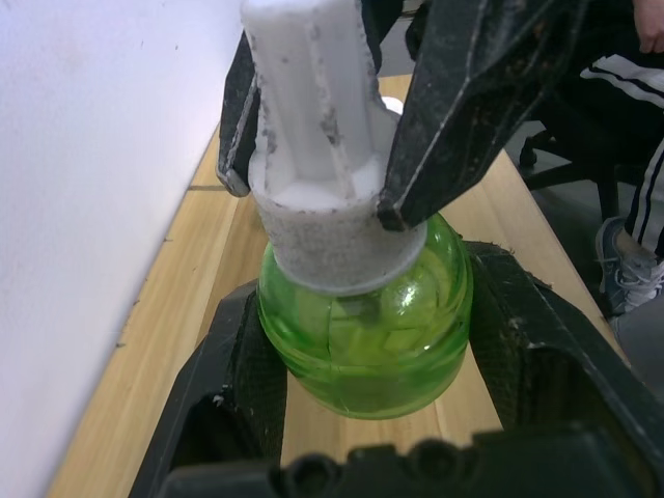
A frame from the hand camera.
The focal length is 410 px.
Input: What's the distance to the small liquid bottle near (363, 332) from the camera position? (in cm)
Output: 6.6 cm.
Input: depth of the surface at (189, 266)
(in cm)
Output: 32.1 cm.
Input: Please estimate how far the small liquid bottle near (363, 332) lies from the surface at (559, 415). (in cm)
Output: 3.3 cm.
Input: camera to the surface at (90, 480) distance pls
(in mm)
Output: 209 mm.
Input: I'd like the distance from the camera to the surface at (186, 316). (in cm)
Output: 28.4 cm.
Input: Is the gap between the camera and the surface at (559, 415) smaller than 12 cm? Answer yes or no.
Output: Yes.
